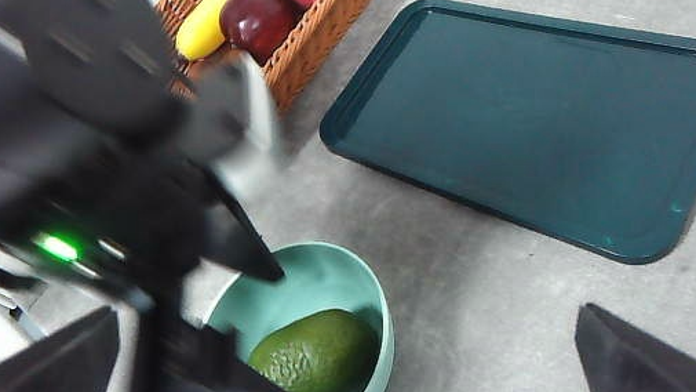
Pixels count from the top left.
The z-distance from the camera to the dark teal tray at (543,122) is 42 centimeters.
The remaining forward travel before the fingers are even with the bowl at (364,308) is 22 centimeters.
In the left-right direction, the bowl is displaced from the claw by 1 centimeter to the right.
To bring the tool in line with the dark teal tray, nudge it right.
